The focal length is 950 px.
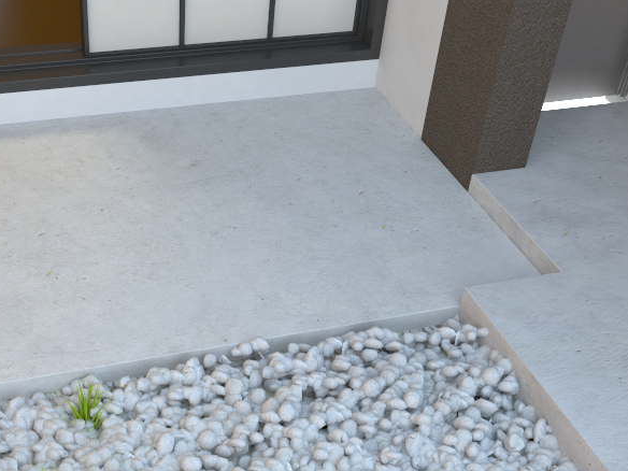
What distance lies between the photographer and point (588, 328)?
2267 millimetres

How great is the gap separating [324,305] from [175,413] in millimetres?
494

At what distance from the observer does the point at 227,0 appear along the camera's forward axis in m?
3.06

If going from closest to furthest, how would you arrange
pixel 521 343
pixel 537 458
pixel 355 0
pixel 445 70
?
pixel 537 458
pixel 521 343
pixel 445 70
pixel 355 0

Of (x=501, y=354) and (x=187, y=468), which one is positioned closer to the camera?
(x=187, y=468)

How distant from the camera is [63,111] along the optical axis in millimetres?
2945

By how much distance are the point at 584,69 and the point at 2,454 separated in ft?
7.54

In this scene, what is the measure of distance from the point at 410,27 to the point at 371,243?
83cm

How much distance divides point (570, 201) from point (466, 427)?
933 mm

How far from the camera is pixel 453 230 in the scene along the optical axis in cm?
265

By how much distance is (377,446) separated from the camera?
6.61ft

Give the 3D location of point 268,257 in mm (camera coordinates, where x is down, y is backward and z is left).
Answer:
(58, -2467, 119)

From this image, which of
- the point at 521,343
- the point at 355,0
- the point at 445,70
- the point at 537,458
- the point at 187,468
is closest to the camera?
the point at 187,468

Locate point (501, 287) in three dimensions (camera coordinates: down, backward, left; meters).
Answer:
(0.13, -2.36, -0.46)

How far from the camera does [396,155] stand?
2.96 meters

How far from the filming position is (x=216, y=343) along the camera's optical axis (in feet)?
7.13

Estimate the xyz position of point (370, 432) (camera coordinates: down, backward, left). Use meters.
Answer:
(0.42, -1.99, -0.12)

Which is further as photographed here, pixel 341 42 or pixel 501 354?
pixel 341 42

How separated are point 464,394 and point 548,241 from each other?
0.62 metres

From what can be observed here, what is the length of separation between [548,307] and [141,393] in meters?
0.99

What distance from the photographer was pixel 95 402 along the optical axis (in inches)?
77.6

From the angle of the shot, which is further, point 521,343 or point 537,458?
point 521,343

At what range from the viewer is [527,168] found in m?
2.85
